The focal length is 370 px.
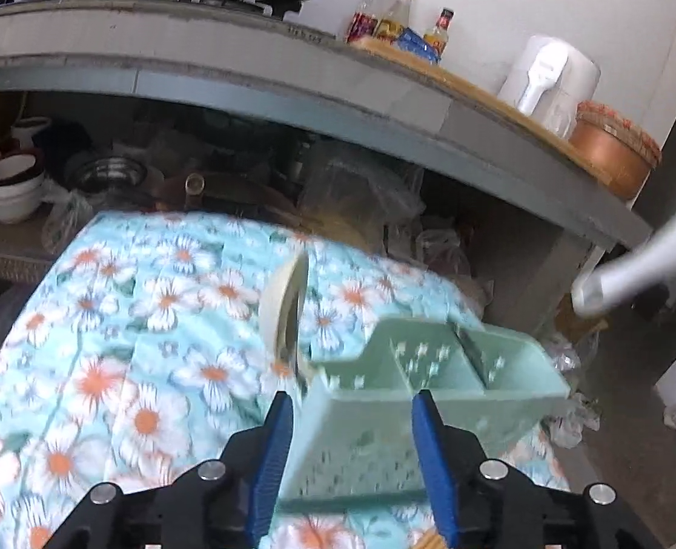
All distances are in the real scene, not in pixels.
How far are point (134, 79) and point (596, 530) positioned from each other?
526mm

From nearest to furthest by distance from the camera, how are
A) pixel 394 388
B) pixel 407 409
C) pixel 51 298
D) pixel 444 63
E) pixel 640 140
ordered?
pixel 407 409, pixel 394 388, pixel 51 298, pixel 640 140, pixel 444 63

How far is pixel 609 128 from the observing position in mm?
532

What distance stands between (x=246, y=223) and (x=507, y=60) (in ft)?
3.104

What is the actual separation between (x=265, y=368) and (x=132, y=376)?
0.381 feet

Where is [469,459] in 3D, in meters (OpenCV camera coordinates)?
(0.031, 0.044, 0.076)

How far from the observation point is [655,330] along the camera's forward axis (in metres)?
3.226

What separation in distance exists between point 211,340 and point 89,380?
0.116 metres

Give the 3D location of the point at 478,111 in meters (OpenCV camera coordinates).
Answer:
(0.178, -0.215, 0.425)

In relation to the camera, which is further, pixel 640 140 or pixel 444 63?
pixel 444 63

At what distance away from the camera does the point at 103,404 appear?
0.218 metres

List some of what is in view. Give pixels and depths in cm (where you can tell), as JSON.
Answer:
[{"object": "floral tablecloth", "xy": [109, 361], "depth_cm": 25.2}, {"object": "grey counter", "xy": [231, 65], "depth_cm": 34.5}, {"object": "pale green perforated utensil holder", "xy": [412, 385]}]

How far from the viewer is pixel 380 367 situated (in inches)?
9.57

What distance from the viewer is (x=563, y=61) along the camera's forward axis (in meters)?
0.657

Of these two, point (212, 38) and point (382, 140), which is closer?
point (212, 38)

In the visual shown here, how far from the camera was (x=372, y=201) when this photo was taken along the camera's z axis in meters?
0.641

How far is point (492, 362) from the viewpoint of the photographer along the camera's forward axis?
0.846ft

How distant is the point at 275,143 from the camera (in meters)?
0.848
